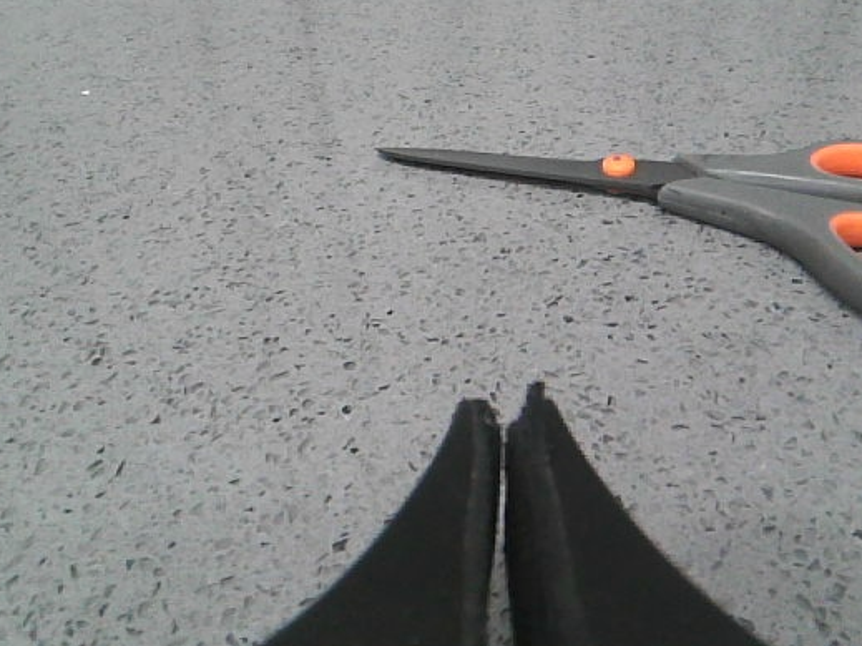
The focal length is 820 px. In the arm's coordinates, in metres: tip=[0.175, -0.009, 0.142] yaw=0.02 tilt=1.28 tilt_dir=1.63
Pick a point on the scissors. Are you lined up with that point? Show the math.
Scissors: at (771, 193)
Going straight down, the gripper lands at: (523, 614)
Gap right in the picture ≈ 0.072 m
Gap up in the picture ≈ 0.116 m
Picture right, in the arm's axes = (cos(yaw), sin(yaw)) = (cos(0.02), sin(0.02)) = (1.000, 0.020)
Picture up, in the arm's axes = (-sin(yaw), cos(yaw)) = (-0.020, 1.000)
Move = gap right × picture right + gap up × picture up = 0.072 × (1.000, 0.020) + 0.116 × (-0.020, 1.000) = (0.070, 0.117) m
Target = tip + move = (0.175, -0.009) + (0.070, 0.117) = (0.245, 0.108) m
Distance to move = √(0.070² + 0.117²) = 0.136 m
Lined up (within 0.02 m)? 0.136 ≥ 0.02, so no
